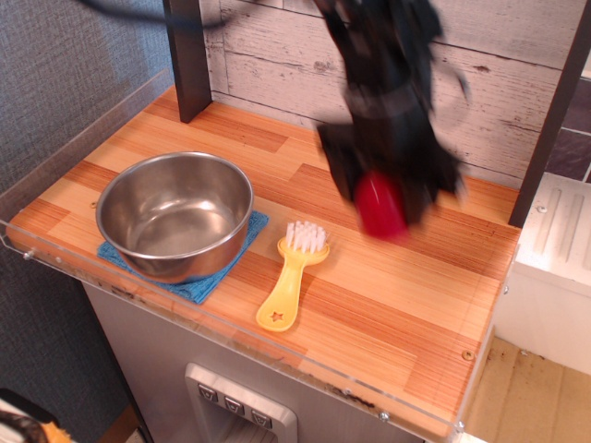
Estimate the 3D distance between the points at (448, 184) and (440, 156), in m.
0.018
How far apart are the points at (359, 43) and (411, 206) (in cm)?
11.4
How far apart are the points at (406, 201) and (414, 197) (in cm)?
0.9
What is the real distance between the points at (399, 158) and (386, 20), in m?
0.082
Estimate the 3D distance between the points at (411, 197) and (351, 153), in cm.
5.0
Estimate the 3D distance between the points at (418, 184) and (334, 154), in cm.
5.9
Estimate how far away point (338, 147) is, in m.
0.362
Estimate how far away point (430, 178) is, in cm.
33.0
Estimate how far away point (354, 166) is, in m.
0.372
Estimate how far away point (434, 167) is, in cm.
32.0
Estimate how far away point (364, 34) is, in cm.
27.7
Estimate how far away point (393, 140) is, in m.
0.317
